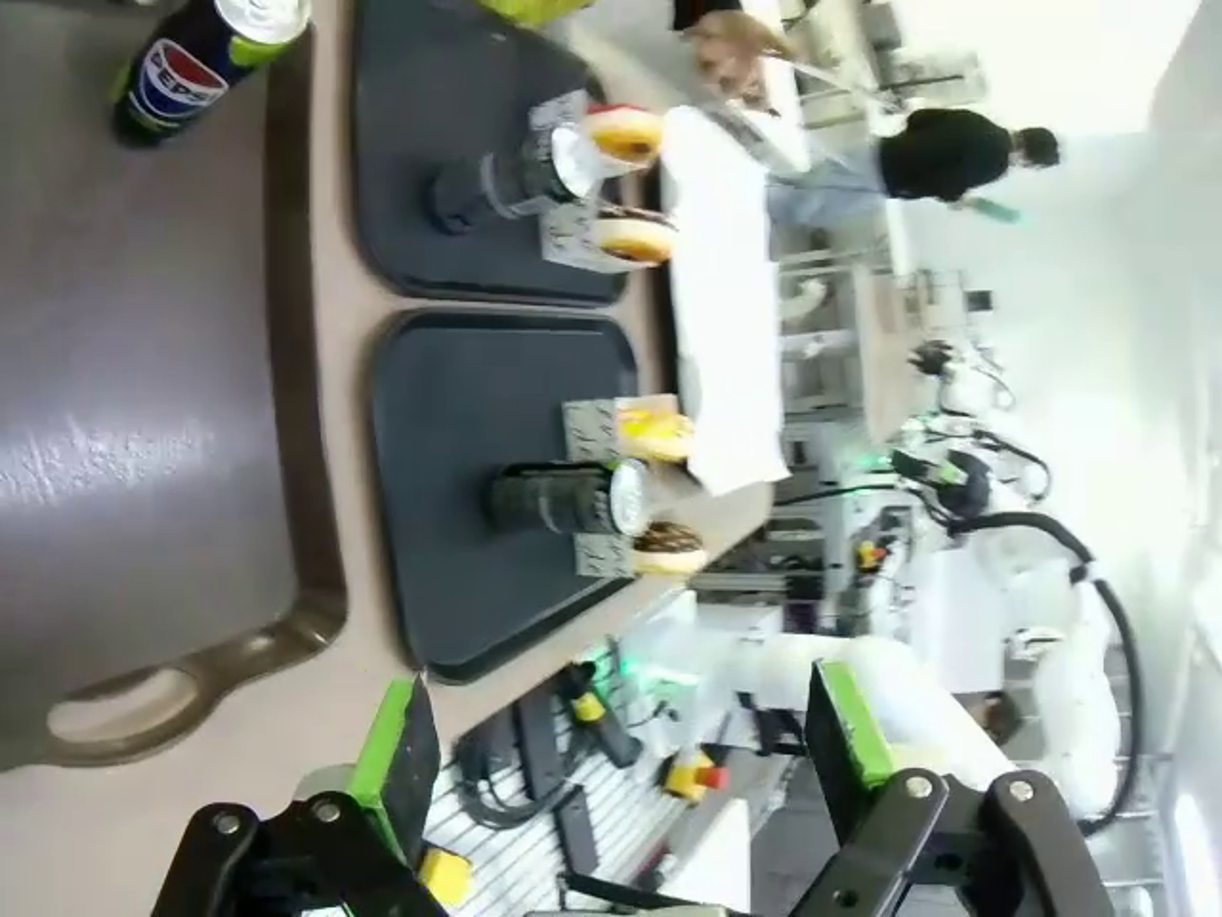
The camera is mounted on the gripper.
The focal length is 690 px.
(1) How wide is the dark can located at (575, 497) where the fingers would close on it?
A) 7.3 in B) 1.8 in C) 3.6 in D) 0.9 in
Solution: B) 1.8 in
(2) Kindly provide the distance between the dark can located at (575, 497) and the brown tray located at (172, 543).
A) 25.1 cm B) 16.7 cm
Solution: A) 25.1 cm
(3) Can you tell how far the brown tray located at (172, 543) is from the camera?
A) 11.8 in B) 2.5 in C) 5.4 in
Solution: A) 11.8 in
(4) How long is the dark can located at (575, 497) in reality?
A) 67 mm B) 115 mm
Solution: B) 115 mm
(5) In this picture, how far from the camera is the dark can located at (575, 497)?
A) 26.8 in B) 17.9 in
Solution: B) 17.9 in
